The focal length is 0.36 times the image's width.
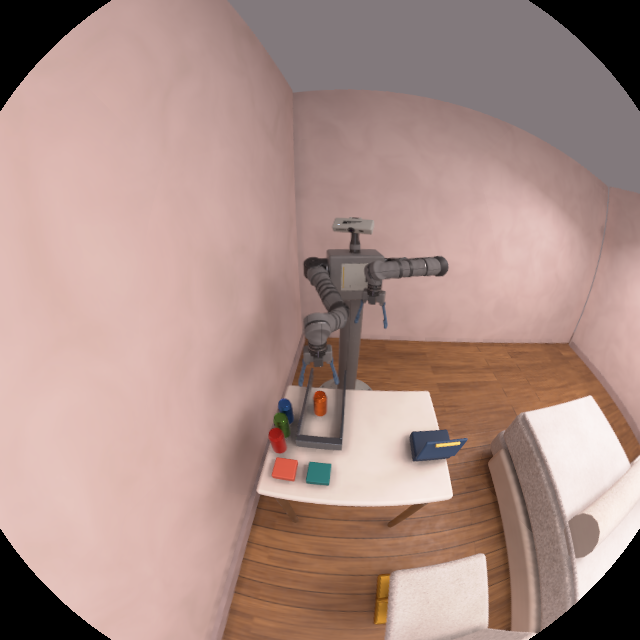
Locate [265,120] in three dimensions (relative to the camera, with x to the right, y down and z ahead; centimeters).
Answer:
(-34.5, -126.2, 104.2)

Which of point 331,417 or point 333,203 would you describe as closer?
point 331,417

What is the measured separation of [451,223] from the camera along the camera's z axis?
6.403 ft

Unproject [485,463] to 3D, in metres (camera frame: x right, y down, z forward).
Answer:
(1.298, 1.125, 1.225)

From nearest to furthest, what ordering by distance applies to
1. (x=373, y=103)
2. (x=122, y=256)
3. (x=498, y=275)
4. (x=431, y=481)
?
(x=122, y=256) < (x=431, y=481) < (x=373, y=103) < (x=498, y=275)

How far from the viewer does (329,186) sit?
1955mm

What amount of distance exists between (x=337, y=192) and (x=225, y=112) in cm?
149.0

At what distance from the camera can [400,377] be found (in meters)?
2.175

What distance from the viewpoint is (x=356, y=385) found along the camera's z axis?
193.2 centimetres

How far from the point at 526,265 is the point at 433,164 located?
66.66 inches

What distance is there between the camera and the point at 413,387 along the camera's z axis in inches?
80.44

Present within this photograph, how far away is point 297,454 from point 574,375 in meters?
3.811

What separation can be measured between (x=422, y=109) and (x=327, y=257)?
1926mm

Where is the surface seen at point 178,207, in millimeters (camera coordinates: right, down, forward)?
(-440, -350, 562)

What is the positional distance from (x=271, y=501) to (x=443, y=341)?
2.594 m

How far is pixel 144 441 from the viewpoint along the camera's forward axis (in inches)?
17.40

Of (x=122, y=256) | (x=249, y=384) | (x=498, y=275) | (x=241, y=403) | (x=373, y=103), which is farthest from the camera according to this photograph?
(x=498, y=275)

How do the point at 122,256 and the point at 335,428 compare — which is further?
the point at 335,428

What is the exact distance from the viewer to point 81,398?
10.70 inches

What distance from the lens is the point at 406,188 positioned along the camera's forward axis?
1861 millimetres

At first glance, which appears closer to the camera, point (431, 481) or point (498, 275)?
point (431, 481)

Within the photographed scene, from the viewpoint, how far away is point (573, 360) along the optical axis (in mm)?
1970

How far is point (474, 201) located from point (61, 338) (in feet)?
9.467
